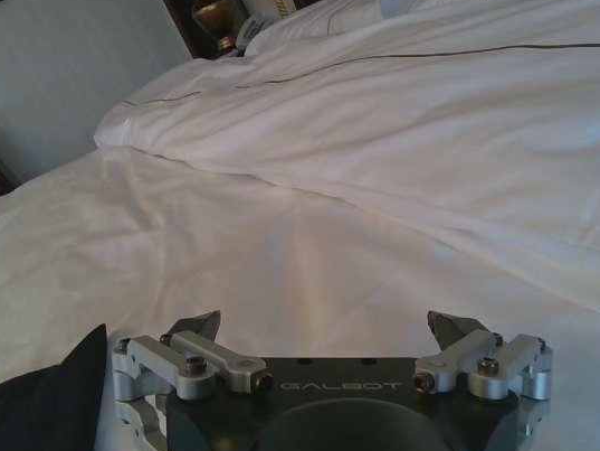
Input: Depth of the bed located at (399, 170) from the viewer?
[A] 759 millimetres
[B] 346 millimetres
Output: [B] 346 millimetres
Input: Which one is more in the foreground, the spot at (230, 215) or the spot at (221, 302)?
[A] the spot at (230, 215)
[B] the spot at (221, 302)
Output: [B] the spot at (221, 302)
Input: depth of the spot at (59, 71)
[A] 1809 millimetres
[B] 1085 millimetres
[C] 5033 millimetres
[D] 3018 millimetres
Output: [D] 3018 millimetres
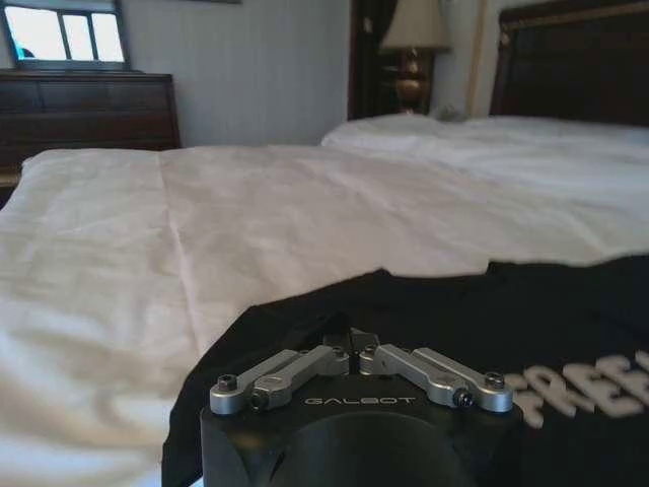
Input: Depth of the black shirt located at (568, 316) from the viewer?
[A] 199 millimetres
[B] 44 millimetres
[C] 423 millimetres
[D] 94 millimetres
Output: [C] 423 millimetres
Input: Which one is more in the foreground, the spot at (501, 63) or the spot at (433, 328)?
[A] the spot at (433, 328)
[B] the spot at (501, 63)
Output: [A] the spot at (433, 328)
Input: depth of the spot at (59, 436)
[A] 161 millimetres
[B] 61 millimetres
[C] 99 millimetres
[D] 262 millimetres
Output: [D] 262 millimetres
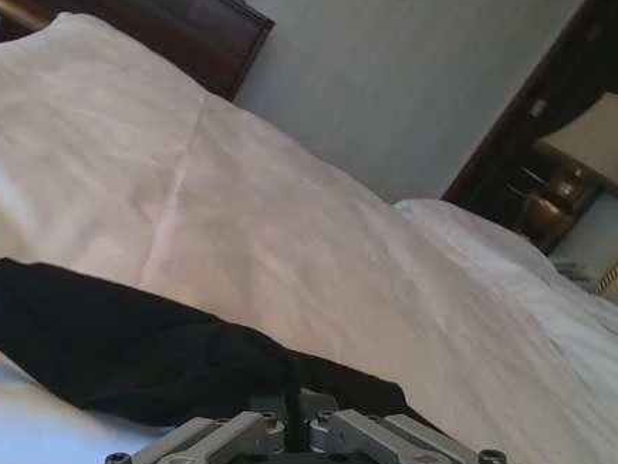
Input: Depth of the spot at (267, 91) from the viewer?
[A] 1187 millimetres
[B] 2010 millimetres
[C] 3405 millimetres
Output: [C] 3405 millimetres
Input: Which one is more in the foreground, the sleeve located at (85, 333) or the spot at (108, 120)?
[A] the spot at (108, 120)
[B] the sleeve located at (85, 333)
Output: [B] the sleeve located at (85, 333)
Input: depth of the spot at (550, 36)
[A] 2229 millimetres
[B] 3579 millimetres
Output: [B] 3579 millimetres
